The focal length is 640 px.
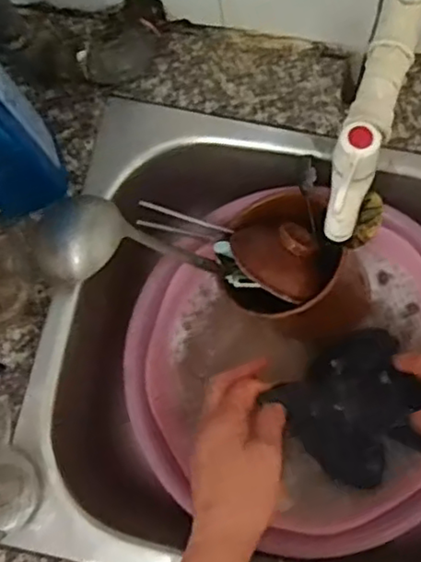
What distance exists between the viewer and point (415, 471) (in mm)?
523

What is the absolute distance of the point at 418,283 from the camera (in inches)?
22.08

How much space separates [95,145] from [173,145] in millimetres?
67

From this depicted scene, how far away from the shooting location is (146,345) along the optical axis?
55.2cm

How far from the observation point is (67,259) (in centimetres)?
48.4

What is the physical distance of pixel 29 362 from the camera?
518 millimetres

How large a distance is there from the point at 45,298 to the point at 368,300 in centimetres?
28.6

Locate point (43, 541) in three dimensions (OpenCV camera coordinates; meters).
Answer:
(-0.119, 0.189, 0.481)

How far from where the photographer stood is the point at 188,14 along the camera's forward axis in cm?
56.1

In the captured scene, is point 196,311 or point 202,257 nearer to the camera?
point 202,257

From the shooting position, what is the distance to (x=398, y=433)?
0.534 metres

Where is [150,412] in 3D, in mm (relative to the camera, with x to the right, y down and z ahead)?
(-48, 108, 539)

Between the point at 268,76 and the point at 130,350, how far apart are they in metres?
0.262

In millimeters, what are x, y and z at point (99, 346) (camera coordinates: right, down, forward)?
(-102, 61, 608)

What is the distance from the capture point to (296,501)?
0.537 m

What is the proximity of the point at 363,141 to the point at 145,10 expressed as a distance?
27.2 cm

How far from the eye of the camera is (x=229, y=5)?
538 millimetres

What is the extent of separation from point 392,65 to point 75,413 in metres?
0.405

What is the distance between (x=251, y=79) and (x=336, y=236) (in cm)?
20.7

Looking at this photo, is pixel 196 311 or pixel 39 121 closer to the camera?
pixel 39 121
